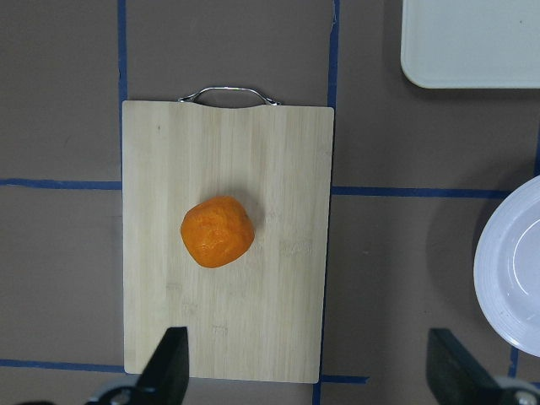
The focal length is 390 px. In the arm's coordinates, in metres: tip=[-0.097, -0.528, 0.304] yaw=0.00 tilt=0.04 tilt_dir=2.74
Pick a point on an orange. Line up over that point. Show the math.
Orange: pixel (218, 232)
Going straight down, the gripper lands at: (294, 228)
Gap right in the image ≈ -0.077 m
Gap up in the image ≈ 0.008 m
Image right, in the arm's axes = (cos(yaw), sin(yaw)) = (cos(0.00), sin(0.00)) = (1.000, 0.000)
Image up, in the arm's axes = (-sin(yaw), cos(yaw)) = (0.000, 1.000)
Move = gap right × image right + gap up × image up = -0.077 × (1.000, 0.000) + 0.008 × (0.000, 1.000) = (-0.077, 0.008) m
New position = tip + move = (-0.097, -0.528) + (-0.077, 0.008) = (-0.174, -0.520) m
Distance to move = √((-0.077)² + 0.008²) = 0.077 m
Lined up to begin with (within 0.02 m)? 0.077 ≥ 0.02, so no
